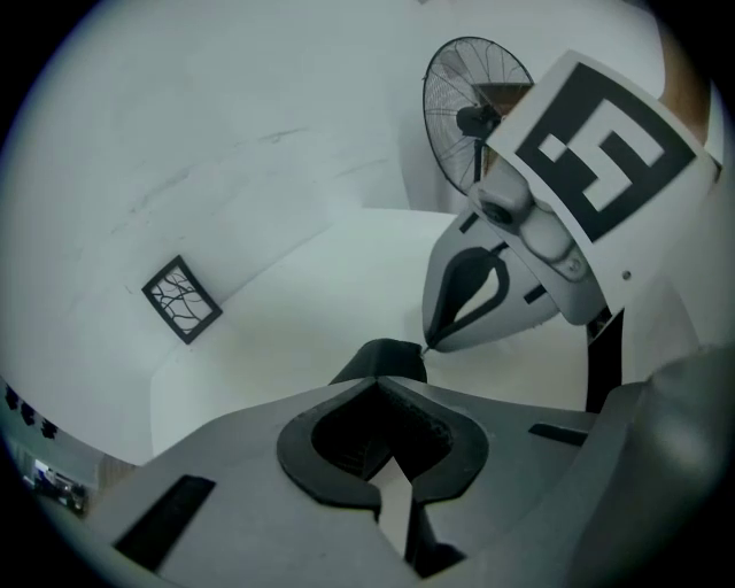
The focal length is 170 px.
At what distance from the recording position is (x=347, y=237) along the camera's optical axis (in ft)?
1.378

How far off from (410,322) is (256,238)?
15.26 inches

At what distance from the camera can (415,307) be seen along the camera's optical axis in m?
0.227

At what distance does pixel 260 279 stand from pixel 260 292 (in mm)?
53

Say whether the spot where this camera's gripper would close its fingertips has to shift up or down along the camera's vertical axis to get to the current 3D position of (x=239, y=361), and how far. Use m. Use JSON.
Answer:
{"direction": "down", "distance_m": 0.052}

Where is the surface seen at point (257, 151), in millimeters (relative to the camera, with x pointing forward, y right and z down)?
(283, -253, -315)

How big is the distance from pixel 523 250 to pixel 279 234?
1.524 feet

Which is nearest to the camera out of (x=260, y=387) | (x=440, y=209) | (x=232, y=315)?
(x=260, y=387)

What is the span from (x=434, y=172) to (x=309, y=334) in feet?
3.471

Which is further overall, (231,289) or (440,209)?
(440,209)

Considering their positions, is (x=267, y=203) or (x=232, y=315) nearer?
(x=232, y=315)

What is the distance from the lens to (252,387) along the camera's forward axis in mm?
183

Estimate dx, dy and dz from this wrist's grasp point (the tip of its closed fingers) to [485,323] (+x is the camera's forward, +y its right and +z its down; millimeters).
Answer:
(-7, 68, -32)

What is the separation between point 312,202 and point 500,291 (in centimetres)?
48.2

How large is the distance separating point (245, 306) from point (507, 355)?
42.9 centimetres

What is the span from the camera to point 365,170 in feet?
1.710

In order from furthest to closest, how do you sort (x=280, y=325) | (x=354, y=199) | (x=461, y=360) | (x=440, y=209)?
(x=440, y=209)
(x=354, y=199)
(x=280, y=325)
(x=461, y=360)

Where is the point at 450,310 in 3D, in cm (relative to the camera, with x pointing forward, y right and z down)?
(13.9, 6.7, 1.6)

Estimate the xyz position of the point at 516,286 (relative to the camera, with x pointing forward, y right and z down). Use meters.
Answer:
(0.084, 0.084, -0.003)

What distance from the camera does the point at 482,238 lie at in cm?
9.8

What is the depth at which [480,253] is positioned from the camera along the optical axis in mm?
101

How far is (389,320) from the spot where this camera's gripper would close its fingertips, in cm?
11.2

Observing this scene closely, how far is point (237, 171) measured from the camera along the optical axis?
0.894 ft

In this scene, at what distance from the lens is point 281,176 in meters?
0.349

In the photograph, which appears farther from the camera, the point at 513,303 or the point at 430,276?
the point at 430,276

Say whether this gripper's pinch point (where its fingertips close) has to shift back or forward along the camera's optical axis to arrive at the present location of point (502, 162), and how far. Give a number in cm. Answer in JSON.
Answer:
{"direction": "back", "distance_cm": 5.0}

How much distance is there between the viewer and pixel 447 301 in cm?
13.2
